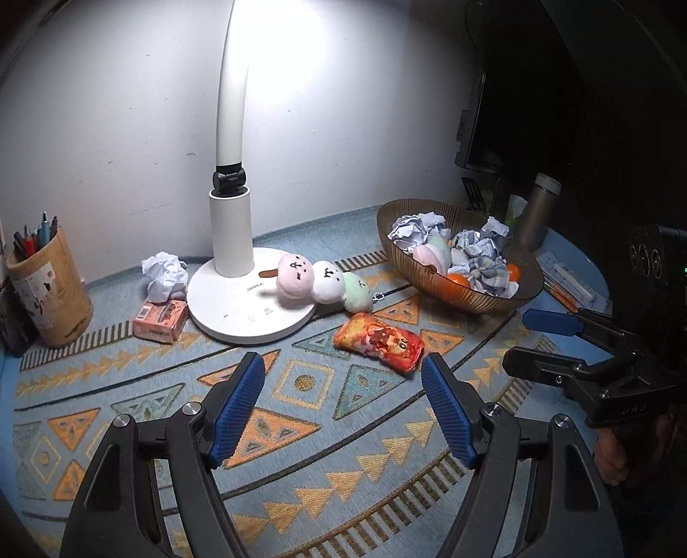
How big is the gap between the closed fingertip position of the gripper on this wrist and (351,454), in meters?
0.11

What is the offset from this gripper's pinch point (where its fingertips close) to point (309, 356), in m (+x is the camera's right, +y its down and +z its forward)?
(-0.030, 0.032, 0.118)

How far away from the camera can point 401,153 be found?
427mm

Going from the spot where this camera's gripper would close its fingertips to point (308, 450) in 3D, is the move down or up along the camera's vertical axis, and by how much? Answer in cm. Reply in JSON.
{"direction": "down", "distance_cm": 9.3}

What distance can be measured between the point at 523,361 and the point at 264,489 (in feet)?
0.64

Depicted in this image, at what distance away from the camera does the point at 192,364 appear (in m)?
0.22

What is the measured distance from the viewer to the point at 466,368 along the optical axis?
0.842ft

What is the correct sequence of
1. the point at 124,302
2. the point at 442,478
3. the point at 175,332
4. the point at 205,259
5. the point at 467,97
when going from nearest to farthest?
the point at 442,478
the point at 175,332
the point at 124,302
the point at 205,259
the point at 467,97

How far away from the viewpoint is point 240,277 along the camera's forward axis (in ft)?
0.98

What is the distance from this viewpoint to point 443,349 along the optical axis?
277 mm

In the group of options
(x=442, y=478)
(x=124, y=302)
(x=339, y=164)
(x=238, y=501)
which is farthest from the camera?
(x=339, y=164)

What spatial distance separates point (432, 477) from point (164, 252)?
366 millimetres

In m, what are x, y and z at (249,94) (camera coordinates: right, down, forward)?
(-0.111, -0.233, 0.243)

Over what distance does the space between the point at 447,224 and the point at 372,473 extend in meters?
0.43

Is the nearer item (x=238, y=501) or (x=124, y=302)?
(x=238, y=501)

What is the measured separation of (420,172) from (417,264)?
0.30 m

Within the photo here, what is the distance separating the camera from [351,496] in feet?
0.49

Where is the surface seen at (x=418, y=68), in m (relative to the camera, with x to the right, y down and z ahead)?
(0.134, -0.375, 0.322)

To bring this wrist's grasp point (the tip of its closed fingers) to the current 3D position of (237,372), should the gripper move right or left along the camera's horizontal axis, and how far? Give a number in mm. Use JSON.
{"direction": "left", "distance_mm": 41}

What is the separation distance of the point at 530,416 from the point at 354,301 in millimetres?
242

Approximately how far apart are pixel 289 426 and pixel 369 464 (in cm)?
7.1

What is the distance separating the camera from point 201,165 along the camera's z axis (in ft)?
0.88

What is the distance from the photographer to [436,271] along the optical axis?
0.851ft

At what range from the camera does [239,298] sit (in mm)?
272

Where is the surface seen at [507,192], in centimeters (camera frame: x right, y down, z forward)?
(37.0, -21.1, 47.4)

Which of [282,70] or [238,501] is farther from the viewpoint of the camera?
[282,70]
